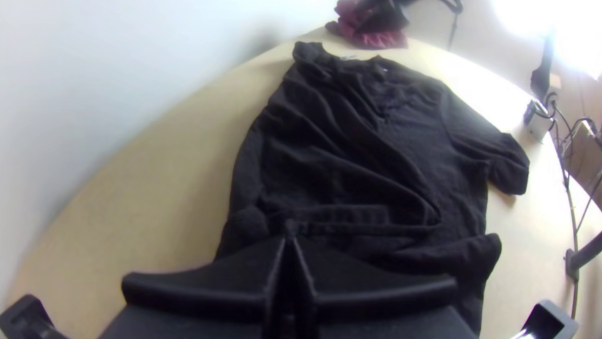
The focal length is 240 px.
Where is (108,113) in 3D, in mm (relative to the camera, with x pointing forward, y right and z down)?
(357, -386, -119)

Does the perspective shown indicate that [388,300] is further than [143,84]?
No

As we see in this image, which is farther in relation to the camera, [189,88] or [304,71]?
[189,88]

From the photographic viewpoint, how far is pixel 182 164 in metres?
0.290

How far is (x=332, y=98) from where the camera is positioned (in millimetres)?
343

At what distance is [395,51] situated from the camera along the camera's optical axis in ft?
1.784

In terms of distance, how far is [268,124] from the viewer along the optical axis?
307 millimetres

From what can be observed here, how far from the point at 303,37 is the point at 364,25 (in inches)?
12.36

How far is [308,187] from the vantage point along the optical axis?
0.249 meters

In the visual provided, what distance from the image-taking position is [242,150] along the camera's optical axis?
11.20 inches

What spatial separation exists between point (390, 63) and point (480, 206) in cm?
32.7

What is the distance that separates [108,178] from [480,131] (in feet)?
2.005

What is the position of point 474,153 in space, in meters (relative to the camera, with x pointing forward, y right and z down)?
(0.279, 0.253, -0.026)

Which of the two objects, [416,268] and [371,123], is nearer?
[416,268]

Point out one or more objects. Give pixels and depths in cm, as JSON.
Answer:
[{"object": "t-shirt", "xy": [360, 153], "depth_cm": 27.4}]

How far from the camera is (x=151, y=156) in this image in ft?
0.997

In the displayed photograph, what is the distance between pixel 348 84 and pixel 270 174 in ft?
0.651

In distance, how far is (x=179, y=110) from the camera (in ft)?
1.245
